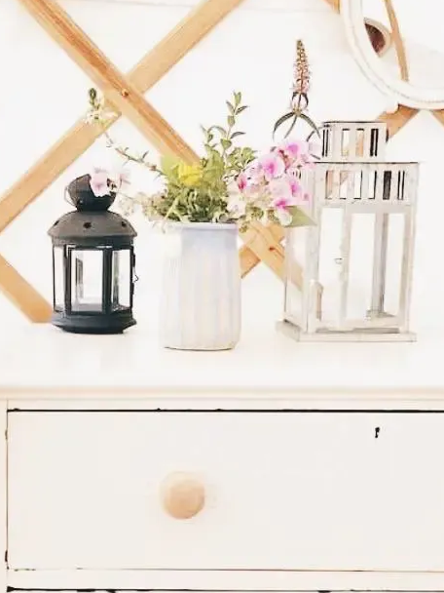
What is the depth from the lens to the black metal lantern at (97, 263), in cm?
168.4
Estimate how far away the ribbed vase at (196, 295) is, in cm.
156.0
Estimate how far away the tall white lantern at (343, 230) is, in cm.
166.6
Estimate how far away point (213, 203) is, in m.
1.56
